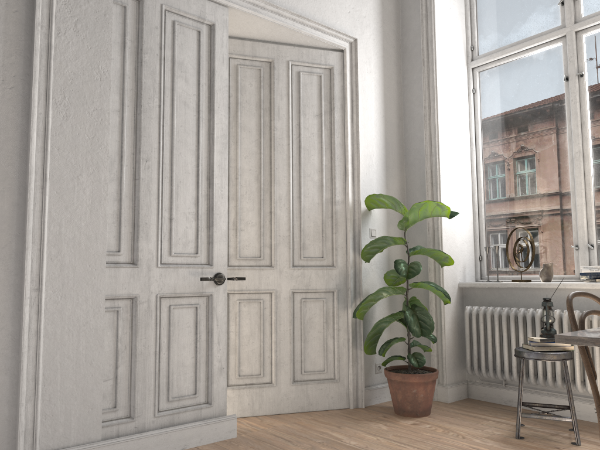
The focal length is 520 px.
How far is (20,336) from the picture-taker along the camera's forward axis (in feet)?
8.31

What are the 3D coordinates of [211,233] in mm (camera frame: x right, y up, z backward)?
(-565, -26, -3309)

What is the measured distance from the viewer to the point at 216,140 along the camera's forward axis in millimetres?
3378

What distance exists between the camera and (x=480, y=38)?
4.63 metres

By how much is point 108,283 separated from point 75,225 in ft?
1.19

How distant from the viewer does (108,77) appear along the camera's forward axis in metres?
2.93

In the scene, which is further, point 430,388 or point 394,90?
point 394,90

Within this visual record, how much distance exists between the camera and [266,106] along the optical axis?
399 centimetres

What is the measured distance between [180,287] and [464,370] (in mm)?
2502

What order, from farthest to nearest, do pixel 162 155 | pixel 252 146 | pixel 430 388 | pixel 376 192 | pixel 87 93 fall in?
1. pixel 376 192
2. pixel 252 146
3. pixel 430 388
4. pixel 162 155
5. pixel 87 93

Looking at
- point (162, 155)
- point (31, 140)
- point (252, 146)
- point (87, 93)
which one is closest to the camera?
point (31, 140)

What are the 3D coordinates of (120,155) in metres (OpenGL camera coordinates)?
(-1.03, 0.42, -2.98)

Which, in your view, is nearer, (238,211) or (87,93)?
(87,93)

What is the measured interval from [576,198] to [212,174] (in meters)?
2.68

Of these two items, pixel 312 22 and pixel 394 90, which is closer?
pixel 312 22

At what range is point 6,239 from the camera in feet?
8.35

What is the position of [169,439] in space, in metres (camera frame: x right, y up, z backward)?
(-0.75, -1.20, -2.97)

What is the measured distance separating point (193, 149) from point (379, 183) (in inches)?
67.1

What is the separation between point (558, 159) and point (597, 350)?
4.90ft

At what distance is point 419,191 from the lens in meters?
4.43

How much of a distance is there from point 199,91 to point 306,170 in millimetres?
1075

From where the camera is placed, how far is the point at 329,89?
13.6 feet

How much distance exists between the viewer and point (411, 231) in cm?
447
